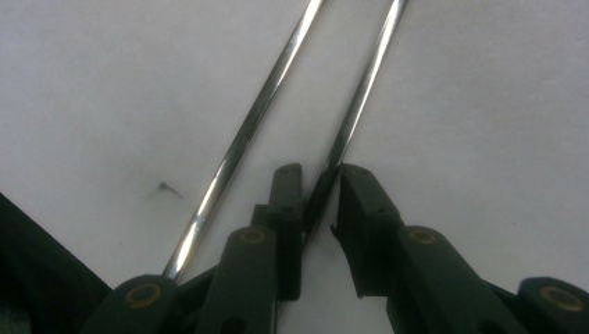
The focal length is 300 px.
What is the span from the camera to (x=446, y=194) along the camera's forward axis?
110 millimetres

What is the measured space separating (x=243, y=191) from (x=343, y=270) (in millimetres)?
48

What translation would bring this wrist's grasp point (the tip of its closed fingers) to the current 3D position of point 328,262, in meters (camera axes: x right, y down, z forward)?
(0.004, 0.030, 0.002)

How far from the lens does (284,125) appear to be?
0.355 feet

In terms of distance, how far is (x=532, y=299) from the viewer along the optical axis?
0.053m

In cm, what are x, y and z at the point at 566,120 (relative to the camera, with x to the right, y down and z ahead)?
(9.6, -1.6, 10.5)

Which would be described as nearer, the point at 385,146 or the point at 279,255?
the point at 279,255

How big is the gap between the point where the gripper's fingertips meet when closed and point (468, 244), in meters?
0.061

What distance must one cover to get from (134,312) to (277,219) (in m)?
0.033

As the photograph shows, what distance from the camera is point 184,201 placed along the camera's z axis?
11.3 cm

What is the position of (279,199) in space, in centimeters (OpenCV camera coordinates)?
(-0.4, 0.8, 7.6)

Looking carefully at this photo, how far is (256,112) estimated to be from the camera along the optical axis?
0.108 metres

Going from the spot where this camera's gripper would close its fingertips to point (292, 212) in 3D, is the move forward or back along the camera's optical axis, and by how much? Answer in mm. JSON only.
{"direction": "back", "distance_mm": 41}

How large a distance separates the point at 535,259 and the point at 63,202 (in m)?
0.180

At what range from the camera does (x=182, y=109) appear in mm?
108

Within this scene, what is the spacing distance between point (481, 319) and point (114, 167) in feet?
0.387

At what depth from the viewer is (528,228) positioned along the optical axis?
0.111 metres

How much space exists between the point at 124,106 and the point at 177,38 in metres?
0.031

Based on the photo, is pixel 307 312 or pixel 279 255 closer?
pixel 279 255

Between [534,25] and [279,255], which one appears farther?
[534,25]

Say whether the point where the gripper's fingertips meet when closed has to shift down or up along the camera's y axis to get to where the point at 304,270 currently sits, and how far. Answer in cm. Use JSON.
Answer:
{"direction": "down", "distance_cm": 3.3}

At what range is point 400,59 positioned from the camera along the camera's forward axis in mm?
104

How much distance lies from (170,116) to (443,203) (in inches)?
4.12

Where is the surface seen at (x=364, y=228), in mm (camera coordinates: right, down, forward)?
(17, 14, 71)

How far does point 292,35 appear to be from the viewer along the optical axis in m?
0.104
